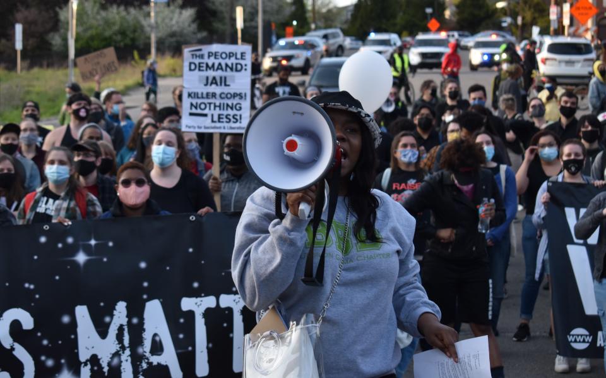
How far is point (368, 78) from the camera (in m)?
5.043
